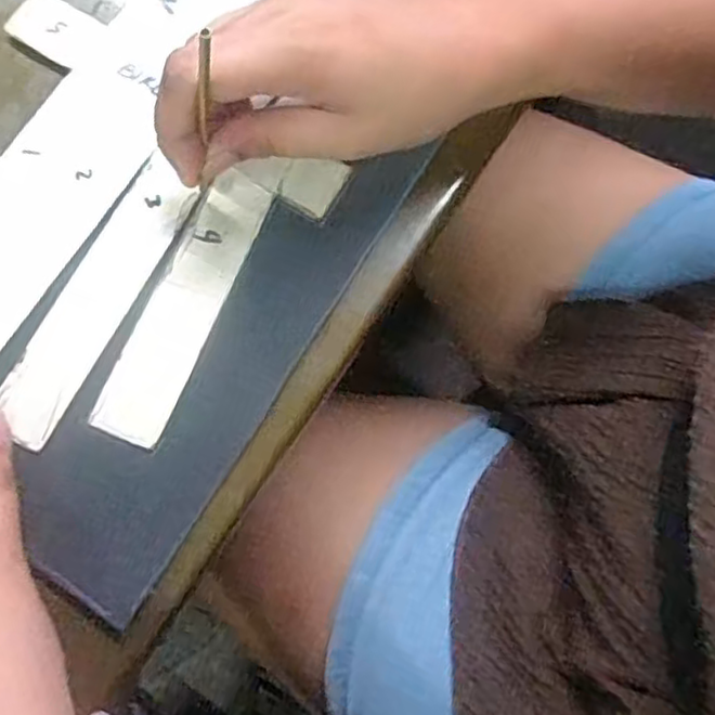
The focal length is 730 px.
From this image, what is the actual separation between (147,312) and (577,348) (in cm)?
22.9

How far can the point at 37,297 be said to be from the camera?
0.875 ft

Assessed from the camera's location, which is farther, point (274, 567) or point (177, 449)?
point (274, 567)

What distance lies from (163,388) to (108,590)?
0.069 meters

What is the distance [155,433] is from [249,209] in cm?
9.2

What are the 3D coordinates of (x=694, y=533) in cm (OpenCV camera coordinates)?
(11.5, 5.8, 28.0)

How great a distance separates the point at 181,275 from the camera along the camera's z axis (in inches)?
10.73

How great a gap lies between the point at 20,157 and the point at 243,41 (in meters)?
0.123

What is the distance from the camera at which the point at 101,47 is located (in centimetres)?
28.5

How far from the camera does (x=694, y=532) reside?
28.0 cm

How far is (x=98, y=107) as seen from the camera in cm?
28.0

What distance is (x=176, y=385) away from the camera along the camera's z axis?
266 millimetres

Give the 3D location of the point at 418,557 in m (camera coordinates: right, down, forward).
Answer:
(0.027, 0.094, 0.380)

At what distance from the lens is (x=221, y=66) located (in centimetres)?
20.3

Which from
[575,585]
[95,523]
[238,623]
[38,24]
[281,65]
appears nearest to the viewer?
[281,65]

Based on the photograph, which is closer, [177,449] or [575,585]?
[177,449]

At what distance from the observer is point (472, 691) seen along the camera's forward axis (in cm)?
35.9

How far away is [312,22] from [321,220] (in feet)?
0.288

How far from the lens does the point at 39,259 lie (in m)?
0.269

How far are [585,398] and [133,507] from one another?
0.224m

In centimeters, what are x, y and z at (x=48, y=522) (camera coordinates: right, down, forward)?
(-10.8, 5.6, 25.3)

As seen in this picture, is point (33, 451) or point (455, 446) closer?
point (33, 451)

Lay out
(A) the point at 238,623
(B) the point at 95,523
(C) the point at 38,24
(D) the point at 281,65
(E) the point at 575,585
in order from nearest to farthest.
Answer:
(D) the point at 281,65 < (B) the point at 95,523 < (C) the point at 38,24 < (E) the point at 575,585 < (A) the point at 238,623
